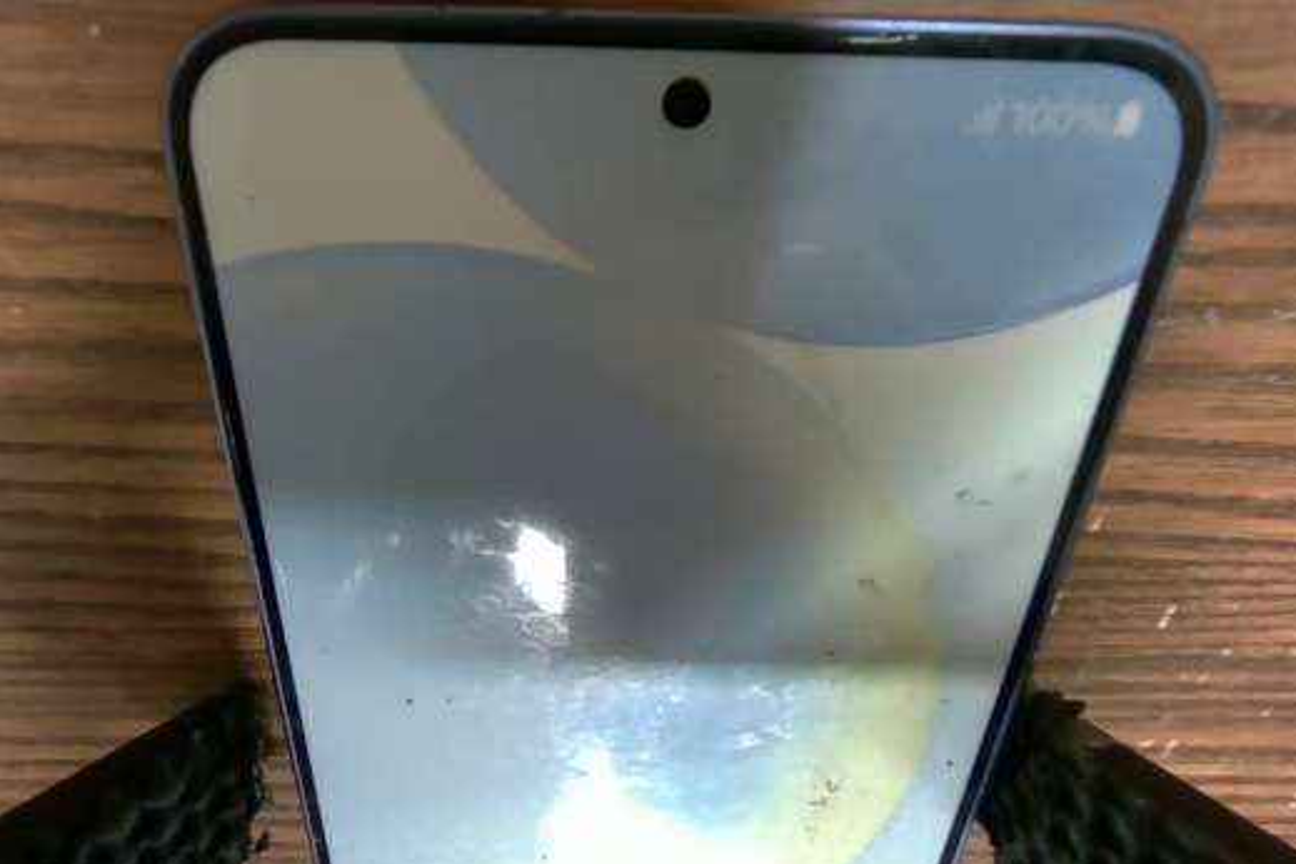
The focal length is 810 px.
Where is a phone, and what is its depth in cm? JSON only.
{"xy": [680, 288], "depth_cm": 6.5}
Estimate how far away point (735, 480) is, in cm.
7.3
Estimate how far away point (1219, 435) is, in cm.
7.7
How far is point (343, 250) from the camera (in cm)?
6.4
